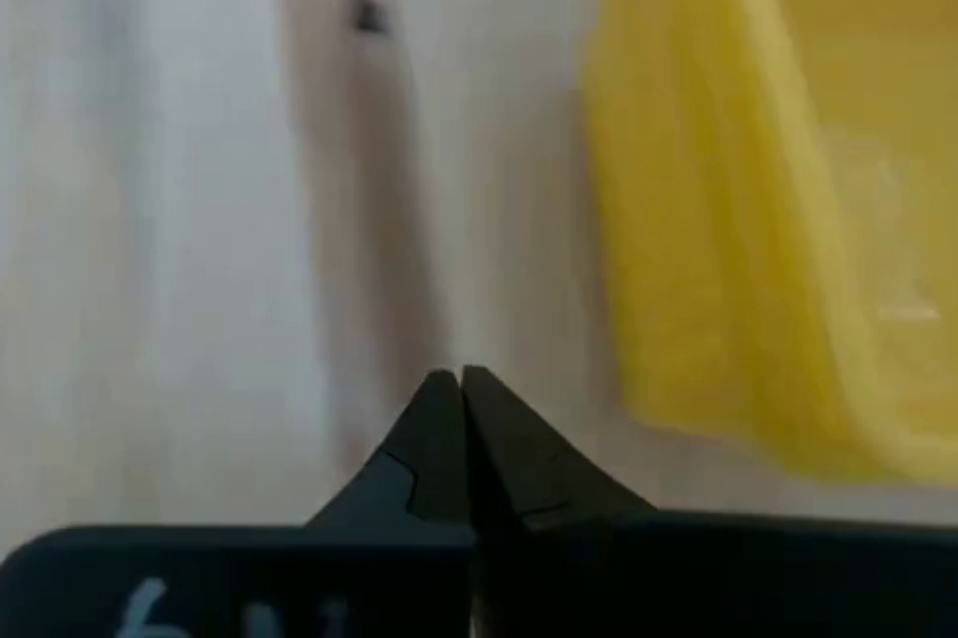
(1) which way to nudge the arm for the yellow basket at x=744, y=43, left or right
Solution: My answer: right.
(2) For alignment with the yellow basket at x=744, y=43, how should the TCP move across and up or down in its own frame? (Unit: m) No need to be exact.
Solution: You'd move 0.05 m right and 0.06 m up.
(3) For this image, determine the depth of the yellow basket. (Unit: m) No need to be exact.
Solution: I'd estimate 0.10 m.
